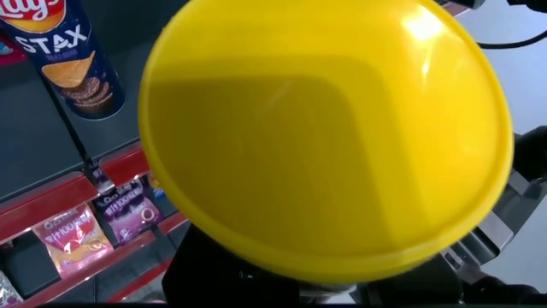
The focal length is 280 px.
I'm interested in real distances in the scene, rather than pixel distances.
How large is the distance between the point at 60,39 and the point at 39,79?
0.535 ft

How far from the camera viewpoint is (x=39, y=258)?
617mm

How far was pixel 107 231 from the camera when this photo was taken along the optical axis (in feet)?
2.16

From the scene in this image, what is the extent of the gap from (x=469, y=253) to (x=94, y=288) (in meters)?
1.07

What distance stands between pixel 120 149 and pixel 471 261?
58.2 centimetres

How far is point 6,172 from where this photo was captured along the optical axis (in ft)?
0.99

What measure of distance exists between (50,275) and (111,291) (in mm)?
387

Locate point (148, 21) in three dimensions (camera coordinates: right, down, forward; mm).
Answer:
(-193, -203, 420)

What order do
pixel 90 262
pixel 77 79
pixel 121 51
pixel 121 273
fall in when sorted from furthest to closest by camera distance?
pixel 121 273
pixel 90 262
pixel 121 51
pixel 77 79

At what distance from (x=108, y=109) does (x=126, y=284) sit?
86.0 centimetres

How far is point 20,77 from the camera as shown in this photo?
350mm

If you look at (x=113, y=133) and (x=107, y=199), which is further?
(x=107, y=199)

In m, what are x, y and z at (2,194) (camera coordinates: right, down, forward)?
(-0.289, 0.040, 0.293)

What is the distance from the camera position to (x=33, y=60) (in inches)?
9.91

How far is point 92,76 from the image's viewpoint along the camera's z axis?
28.6 centimetres

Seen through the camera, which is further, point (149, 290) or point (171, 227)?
point (149, 290)

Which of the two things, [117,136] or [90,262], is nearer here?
[117,136]

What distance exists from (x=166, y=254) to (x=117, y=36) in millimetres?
835

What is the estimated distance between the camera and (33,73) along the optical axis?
0.35 metres

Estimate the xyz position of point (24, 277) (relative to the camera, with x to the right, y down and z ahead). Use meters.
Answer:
(-0.545, 0.261, 0.600)

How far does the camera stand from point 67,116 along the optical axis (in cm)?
34.0

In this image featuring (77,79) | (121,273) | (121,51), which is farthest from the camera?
(121,273)

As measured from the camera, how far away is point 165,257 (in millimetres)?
1017
